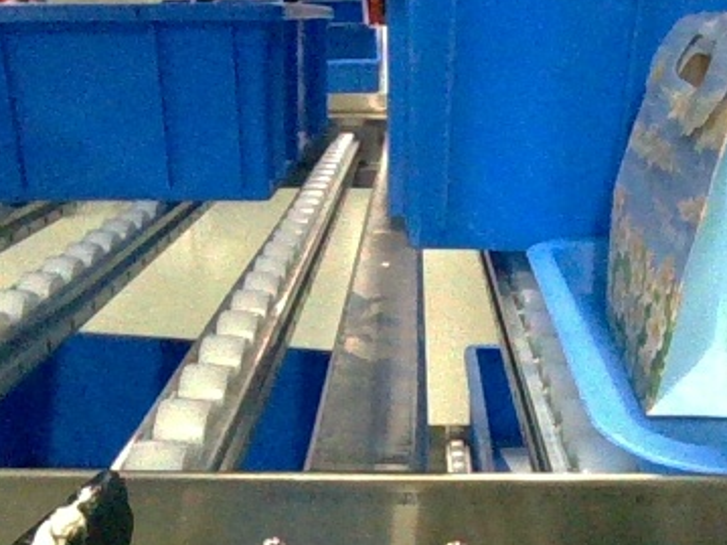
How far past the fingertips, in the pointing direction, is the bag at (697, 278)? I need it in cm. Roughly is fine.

20 centimetres ahead.

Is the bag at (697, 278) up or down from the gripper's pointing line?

Move the gripper down.

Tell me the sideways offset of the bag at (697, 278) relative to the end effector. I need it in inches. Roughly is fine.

Something like 4 inches to the right.

